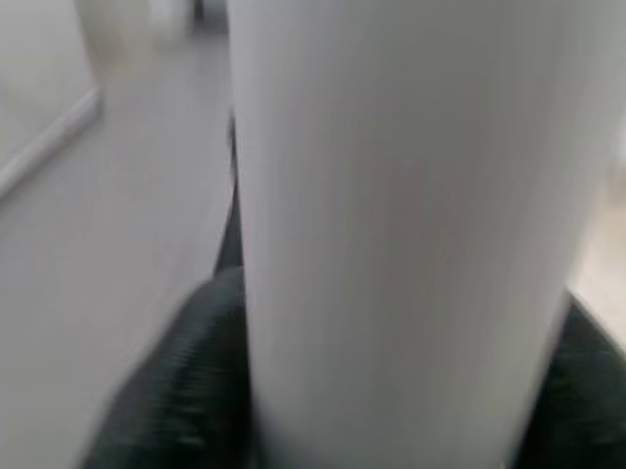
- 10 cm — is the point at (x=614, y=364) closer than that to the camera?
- yep
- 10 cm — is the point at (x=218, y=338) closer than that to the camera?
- yep
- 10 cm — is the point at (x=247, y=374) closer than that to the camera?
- yep
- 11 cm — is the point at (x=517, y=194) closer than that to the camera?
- yep
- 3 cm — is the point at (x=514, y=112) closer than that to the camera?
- nope
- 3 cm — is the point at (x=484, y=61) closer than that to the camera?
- nope
